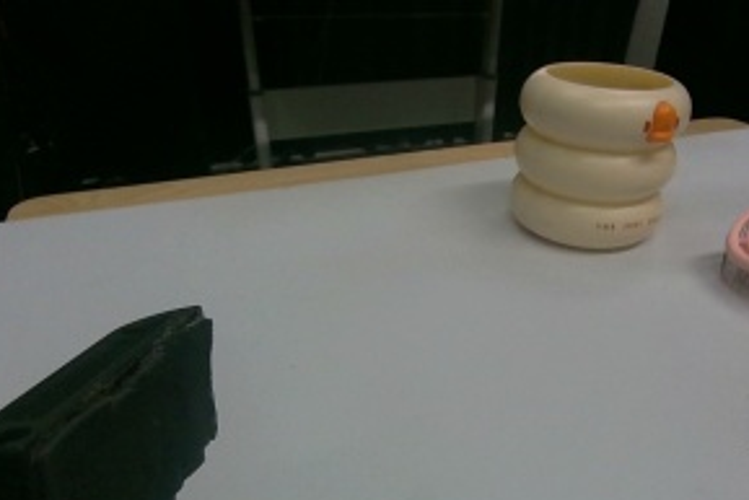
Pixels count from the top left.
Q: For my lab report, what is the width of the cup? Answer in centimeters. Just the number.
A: 9.8
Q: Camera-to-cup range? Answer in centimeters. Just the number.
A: 31.3
